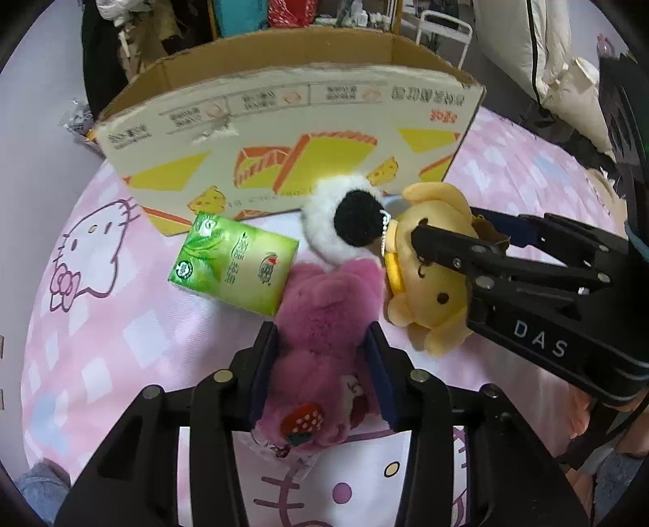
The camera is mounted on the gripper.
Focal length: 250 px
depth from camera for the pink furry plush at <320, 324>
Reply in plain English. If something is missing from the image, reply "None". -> 11.1 centimeters.
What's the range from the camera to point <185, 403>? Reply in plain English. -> Approximately 6.5 centimeters.
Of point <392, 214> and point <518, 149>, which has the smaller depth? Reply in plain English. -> Point <392, 214> is in front.
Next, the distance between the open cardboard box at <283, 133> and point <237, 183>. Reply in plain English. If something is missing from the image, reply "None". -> ~4.6 centimeters
